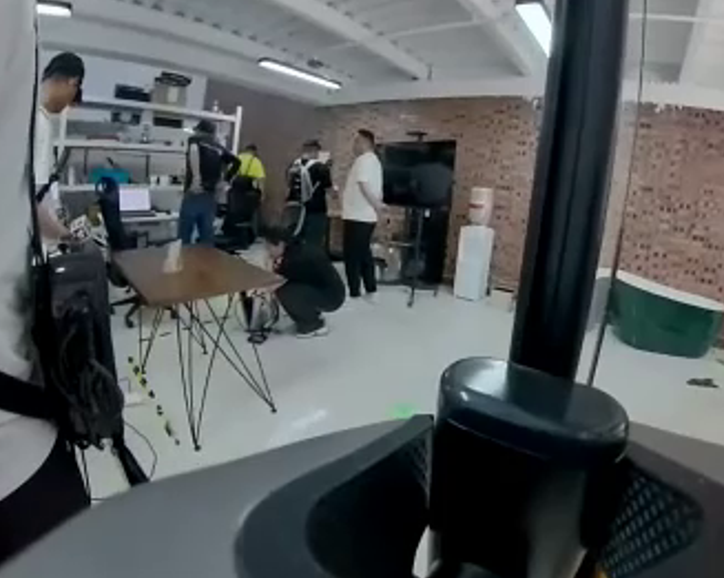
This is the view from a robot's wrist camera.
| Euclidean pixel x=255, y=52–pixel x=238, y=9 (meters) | 0.88 |
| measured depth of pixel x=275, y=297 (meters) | 2.61 |
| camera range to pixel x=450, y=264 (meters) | 3.99 |
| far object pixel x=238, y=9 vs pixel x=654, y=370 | pixel x=238, y=9 |
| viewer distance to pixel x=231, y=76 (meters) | 3.93 |
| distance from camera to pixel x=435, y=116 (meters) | 3.79 |
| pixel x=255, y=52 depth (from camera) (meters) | 3.74 |
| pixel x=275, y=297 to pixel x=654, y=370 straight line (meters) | 2.94 |
